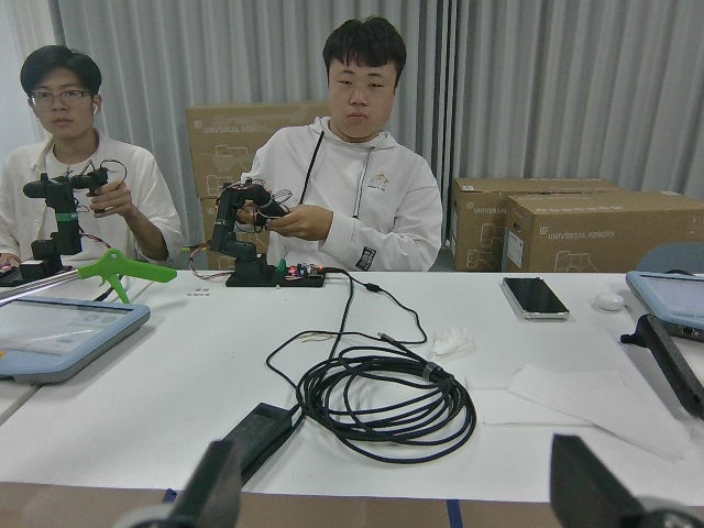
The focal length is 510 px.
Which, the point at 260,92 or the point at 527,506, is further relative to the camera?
the point at 260,92

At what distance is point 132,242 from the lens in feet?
4.748

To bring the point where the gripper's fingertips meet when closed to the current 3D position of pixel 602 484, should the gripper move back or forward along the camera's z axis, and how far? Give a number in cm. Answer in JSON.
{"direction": "back", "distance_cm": 4.4}

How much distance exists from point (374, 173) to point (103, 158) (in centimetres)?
79.8

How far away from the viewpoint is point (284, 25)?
3.001 metres

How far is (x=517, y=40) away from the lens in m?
2.986

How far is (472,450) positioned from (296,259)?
0.762 meters

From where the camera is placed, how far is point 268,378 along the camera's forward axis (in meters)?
0.732

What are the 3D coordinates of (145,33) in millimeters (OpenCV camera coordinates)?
(-1240, -1371, 3033)

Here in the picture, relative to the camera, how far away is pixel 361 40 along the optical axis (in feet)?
3.857

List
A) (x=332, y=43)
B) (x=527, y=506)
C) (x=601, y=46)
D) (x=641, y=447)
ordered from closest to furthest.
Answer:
1. (x=527, y=506)
2. (x=641, y=447)
3. (x=332, y=43)
4. (x=601, y=46)

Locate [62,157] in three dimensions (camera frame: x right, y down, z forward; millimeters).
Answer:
(-842, -306, 1470)

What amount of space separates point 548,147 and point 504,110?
37.0 centimetres

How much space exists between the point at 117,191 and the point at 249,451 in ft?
2.870

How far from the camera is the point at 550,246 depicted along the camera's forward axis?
2.489 metres

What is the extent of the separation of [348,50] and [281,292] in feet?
1.956

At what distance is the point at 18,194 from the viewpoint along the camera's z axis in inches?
57.55

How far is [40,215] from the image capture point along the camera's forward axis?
1.468m

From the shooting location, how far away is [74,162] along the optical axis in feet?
4.836

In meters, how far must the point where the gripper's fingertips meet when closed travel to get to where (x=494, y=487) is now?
0.441

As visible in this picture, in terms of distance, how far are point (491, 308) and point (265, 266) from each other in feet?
1.509

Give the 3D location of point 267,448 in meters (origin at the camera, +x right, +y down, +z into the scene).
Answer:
(-0.097, 0.206, 0.571)

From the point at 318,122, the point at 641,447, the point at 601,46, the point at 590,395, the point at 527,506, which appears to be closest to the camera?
the point at 527,506

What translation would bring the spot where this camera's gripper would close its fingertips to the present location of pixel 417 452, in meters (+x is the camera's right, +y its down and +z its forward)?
(0.061, 0.159, 0.427)

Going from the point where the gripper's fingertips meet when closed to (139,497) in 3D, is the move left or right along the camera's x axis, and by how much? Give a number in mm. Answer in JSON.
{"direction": "left", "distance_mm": 195}

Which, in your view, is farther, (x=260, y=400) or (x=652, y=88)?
(x=652, y=88)

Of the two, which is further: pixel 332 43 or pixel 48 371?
pixel 332 43
